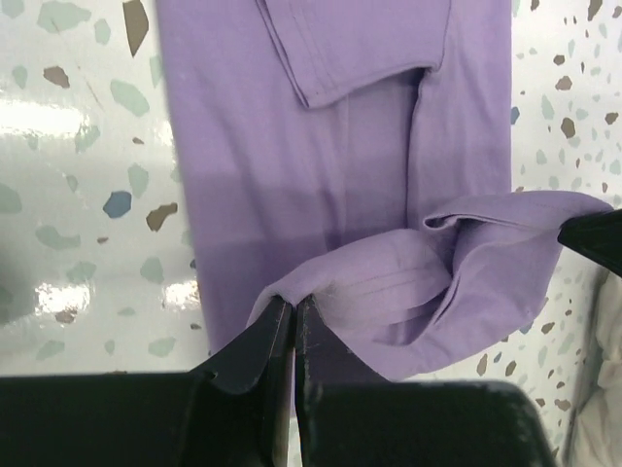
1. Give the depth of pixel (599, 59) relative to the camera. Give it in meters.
Roughly 0.334 meters.
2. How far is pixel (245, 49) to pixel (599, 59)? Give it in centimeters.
Roughly 32.1 centimeters.
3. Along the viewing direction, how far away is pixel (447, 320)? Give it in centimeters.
Estimated at 24.4 centimeters.
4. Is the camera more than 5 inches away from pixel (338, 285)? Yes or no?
Yes.
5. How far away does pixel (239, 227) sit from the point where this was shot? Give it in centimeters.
It's roughly 22.7 centimeters from the lens.
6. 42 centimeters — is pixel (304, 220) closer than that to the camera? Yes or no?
Yes.
